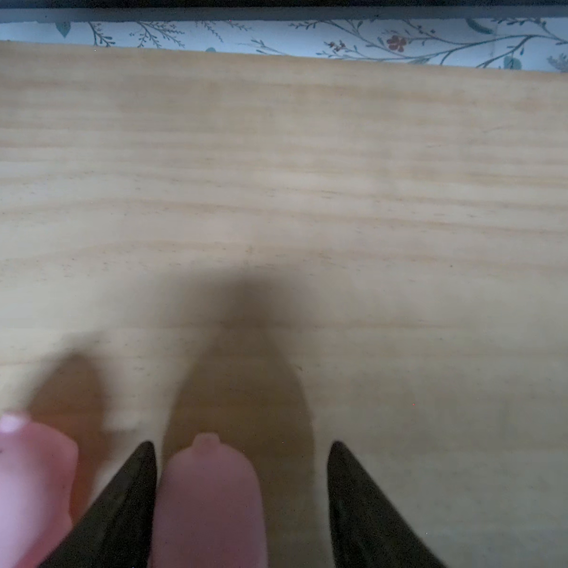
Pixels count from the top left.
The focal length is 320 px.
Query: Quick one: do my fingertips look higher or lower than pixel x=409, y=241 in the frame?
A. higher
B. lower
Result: B.
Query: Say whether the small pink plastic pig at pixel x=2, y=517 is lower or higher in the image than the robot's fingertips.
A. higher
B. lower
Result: B.
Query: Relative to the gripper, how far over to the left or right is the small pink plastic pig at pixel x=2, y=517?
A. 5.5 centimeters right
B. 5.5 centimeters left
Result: B.
